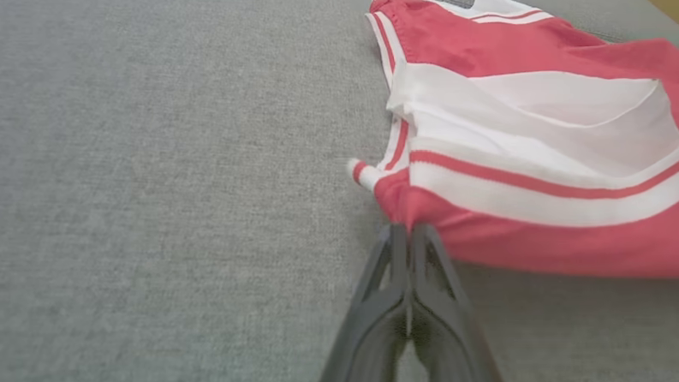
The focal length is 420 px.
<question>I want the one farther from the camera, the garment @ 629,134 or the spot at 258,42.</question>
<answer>The spot at 258,42.</answer>
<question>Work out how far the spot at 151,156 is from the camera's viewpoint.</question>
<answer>16.3 centimeters.</answer>
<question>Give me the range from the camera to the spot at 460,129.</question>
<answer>15.9 centimeters.</answer>
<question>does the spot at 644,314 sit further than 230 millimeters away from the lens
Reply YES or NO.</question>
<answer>NO.</answer>
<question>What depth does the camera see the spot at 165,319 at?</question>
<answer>12.3 centimeters.</answer>
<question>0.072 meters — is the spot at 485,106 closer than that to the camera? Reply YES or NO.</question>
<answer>NO.</answer>
